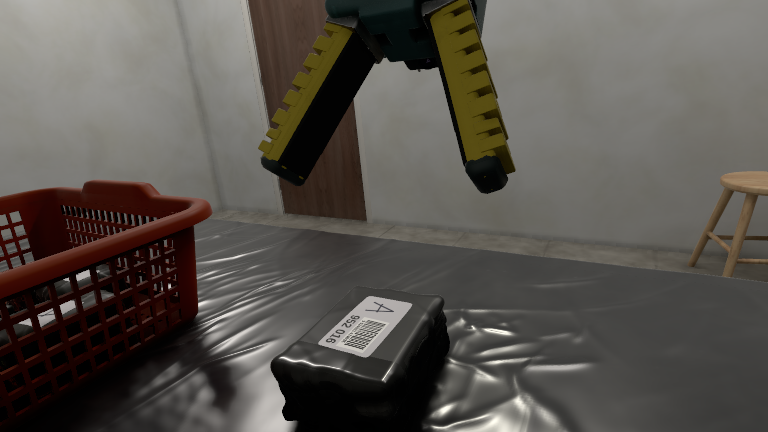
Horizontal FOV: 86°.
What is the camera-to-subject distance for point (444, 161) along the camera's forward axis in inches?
98.84

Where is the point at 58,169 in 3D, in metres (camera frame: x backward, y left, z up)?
(-2.566, 2.036, 0.291)

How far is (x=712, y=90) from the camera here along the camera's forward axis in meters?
1.800

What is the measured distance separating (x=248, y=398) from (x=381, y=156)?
2495 millimetres

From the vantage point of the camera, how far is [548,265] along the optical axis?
1.367 ft

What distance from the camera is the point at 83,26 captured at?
8.622 feet

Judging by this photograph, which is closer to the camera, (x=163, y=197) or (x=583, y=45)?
(x=163, y=197)

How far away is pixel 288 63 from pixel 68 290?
9.105 ft

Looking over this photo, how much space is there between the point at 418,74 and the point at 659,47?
118.6 centimetres

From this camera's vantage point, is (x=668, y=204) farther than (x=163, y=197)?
Yes

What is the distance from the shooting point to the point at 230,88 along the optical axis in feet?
10.419

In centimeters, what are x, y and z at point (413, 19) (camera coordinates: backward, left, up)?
(-21.2, -1.5, 10.2)

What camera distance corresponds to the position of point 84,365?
0.301m

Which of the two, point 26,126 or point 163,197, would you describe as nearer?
point 163,197

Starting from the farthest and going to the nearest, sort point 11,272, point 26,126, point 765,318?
1. point 26,126
2. point 765,318
3. point 11,272

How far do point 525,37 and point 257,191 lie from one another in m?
2.305

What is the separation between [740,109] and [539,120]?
0.823 m

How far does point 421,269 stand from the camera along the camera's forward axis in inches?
17.09

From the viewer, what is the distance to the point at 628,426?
22.4 centimetres

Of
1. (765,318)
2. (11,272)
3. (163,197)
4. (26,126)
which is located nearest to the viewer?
(11,272)

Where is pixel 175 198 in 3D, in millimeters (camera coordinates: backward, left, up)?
(-379, 193, 16)

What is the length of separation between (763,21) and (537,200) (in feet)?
3.831

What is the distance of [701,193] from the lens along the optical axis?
1.936m
